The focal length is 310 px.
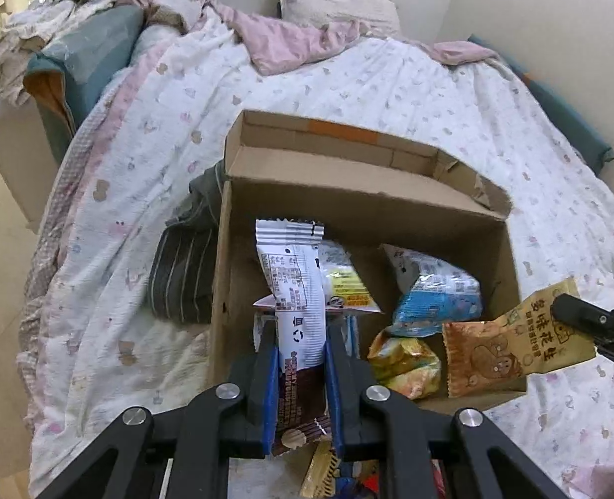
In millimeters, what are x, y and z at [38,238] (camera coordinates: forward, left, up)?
(296, 363, 18)

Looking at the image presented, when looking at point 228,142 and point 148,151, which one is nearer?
point 228,142

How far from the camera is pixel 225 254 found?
8.66 inches

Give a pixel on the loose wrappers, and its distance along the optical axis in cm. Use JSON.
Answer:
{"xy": [349, 485], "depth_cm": 19.0}

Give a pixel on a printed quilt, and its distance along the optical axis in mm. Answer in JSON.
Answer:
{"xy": [349, 81], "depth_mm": 632}

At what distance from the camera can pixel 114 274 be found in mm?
283

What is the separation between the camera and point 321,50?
68.8 centimetres

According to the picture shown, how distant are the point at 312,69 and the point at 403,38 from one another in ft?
2.071

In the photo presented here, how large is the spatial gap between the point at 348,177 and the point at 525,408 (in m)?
0.353

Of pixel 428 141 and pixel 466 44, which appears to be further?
pixel 466 44

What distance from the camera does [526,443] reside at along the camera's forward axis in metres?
0.242

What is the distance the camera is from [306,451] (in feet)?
0.743

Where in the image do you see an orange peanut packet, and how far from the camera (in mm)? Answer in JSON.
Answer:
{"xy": [508, 340], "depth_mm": 170}

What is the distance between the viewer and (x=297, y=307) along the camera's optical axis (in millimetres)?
103

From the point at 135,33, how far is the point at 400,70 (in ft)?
2.206

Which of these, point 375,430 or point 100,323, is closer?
point 375,430

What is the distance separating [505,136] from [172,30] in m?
0.862

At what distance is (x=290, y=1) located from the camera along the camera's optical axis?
1.025m

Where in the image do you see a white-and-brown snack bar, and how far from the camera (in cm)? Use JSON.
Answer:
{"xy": [297, 315], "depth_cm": 10.2}

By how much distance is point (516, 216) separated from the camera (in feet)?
1.520

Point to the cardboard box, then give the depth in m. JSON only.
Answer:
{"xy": [369, 201], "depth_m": 0.249}

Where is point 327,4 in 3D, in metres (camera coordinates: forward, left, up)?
(1.053, -0.098, 1.097)
